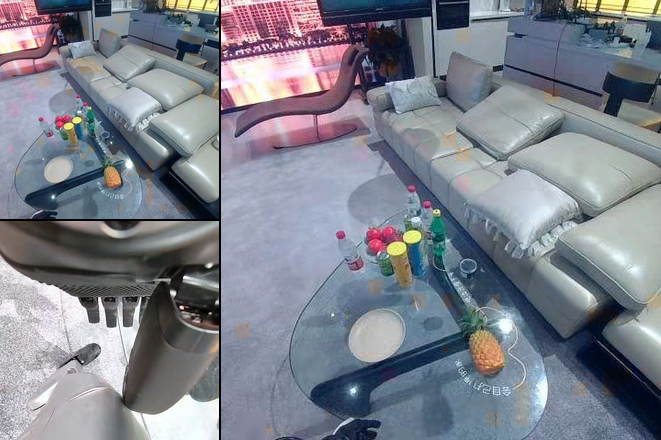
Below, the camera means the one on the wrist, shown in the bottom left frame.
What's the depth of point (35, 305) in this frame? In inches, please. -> Approx. 23.2 in.
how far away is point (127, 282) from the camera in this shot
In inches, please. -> Approx. 2.5 in.
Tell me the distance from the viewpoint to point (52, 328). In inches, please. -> Approx. 23.2 in.
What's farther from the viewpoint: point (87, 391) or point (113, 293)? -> Point (87, 391).
